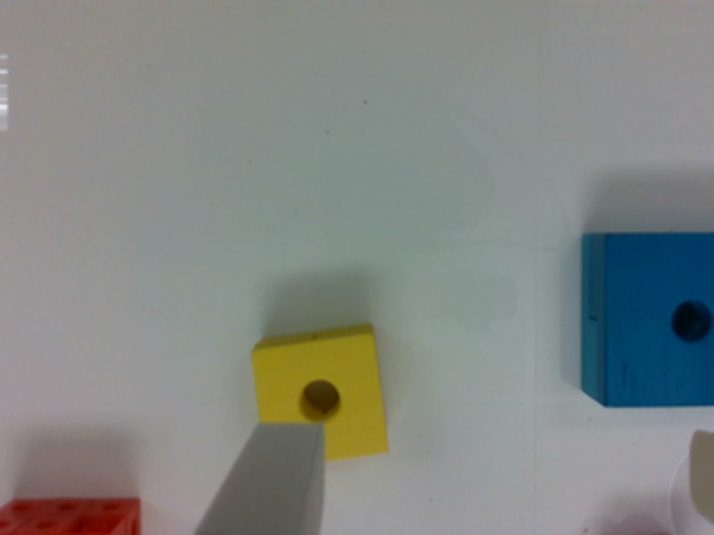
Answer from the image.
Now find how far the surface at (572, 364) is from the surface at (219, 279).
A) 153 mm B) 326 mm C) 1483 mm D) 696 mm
A) 153 mm
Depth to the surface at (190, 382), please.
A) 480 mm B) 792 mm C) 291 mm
C) 291 mm
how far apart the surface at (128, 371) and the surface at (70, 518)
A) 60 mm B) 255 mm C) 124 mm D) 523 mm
A) 60 mm
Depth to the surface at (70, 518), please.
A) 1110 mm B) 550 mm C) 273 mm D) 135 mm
C) 273 mm
